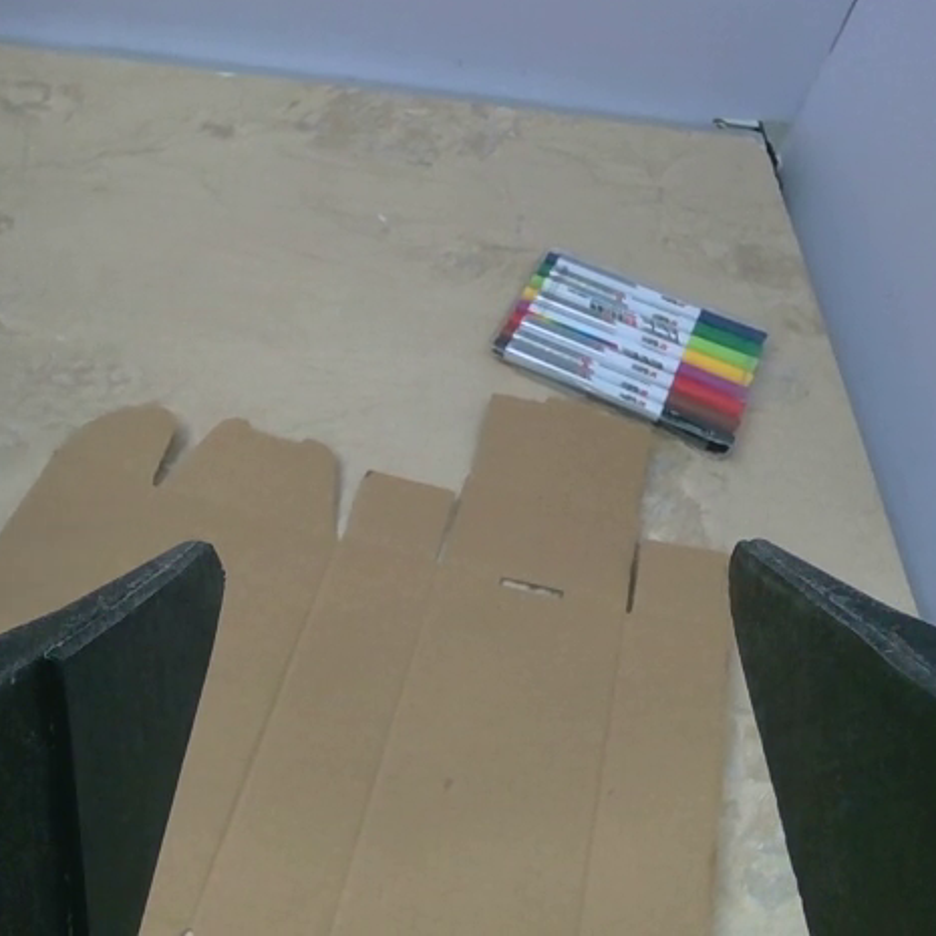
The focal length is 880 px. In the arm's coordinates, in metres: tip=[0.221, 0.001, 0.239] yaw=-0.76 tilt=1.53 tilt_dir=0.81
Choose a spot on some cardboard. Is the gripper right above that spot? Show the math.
Cardboard: at (455, 755)
Going straight down, the gripper lands at: (400, 867)
Gap right in the image: about 0.021 m
Gap up in the image: about 0.045 m
Image right, in the arm's axes = (cos(yaw), sin(yaw)) = (cos(-0.76), sin(-0.76)) = (0.725, -0.689)
Image up, in the arm's axes = (-sin(yaw), cos(yaw)) = (0.689, 0.725)
Move = gap right * image right + gap up * image up = 0.021 * (0.725, -0.689) + 0.045 * (0.689, 0.725) = (0.046, 0.018) m
Target = tip + move = (0.221, 0.001) + (0.046, 0.018) = (0.267, 0.019) m
Distance to move = sqrt(0.046^2 + 0.018^2) = 0.049 m
Lined up (within 0.02 m)? 0.049 >= 0.02, so no
